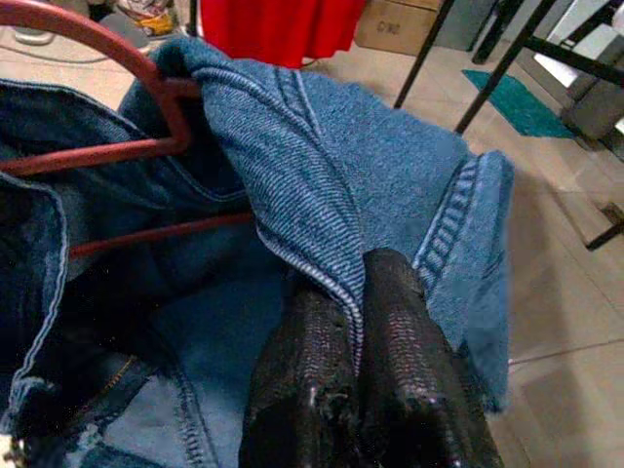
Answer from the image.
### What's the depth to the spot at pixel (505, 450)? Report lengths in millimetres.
796 mm.

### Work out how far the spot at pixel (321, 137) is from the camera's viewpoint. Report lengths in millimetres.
99 mm.

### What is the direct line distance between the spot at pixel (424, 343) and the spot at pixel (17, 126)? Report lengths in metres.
0.13 m.

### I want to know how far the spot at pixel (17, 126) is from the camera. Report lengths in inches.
5 in.

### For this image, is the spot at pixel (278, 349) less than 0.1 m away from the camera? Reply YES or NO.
YES.

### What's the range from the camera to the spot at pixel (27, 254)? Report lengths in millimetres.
147 mm.

